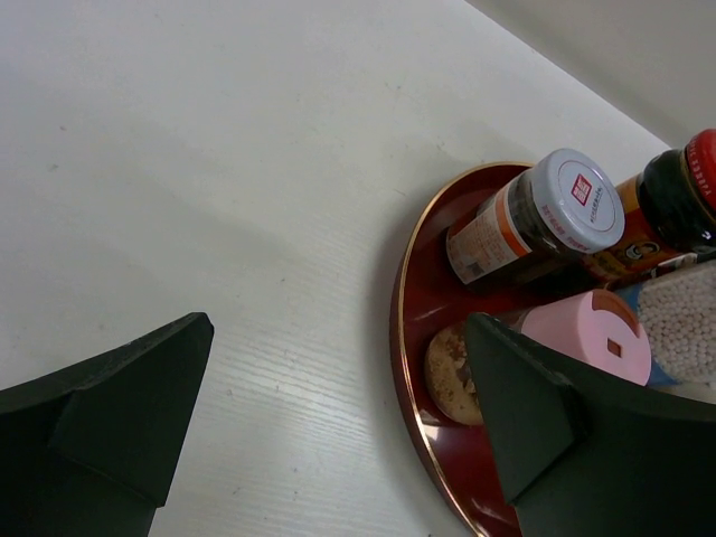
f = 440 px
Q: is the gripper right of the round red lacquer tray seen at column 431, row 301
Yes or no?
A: No
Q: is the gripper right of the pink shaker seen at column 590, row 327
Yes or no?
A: No
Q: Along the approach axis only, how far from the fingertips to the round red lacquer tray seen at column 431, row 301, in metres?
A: 0.088 metres
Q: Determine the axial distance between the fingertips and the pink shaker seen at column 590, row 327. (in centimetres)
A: 1.7 centimetres
